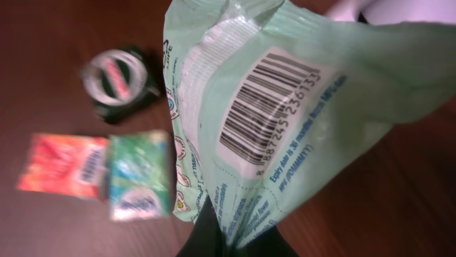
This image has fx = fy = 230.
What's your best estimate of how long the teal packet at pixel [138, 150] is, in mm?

72 millimetres

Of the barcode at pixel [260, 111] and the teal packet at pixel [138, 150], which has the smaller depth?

The barcode

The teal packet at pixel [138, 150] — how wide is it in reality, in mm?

49 millimetres

